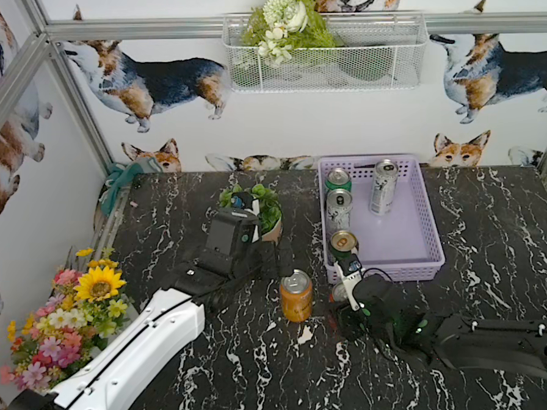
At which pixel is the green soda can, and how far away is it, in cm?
(337, 177), 107.4 cm
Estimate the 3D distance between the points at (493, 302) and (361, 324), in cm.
36.9
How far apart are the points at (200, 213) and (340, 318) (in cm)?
52.4
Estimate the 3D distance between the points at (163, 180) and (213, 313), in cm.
72.7
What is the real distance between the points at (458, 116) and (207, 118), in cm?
63.3
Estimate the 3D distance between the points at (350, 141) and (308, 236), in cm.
29.8
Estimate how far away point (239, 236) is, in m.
0.639
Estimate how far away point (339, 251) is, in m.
0.946
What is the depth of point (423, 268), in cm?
97.8
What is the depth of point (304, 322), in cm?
95.9
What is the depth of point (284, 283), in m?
0.894
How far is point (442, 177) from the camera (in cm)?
123.7
